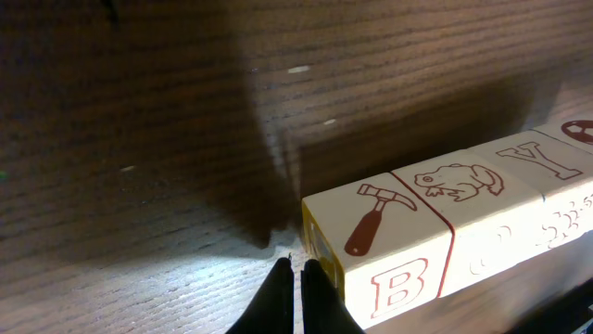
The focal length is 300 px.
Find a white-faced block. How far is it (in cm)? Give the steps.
Position in the image: (552, 166)
Edge pixels: (521, 133), (575, 237)
Size in pixels = sqrt((575 - 521)**2 + (237 - 133)**2) = 117 px
True size ~ 4.0 cm
Distance = focal length * true size / size in pixels = 300 * 4.0 / 117 = 10.3 cm
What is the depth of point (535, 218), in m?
0.087
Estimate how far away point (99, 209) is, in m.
0.068
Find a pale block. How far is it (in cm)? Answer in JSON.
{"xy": [377, 236], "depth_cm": 7.7}
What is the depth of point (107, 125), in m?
0.060
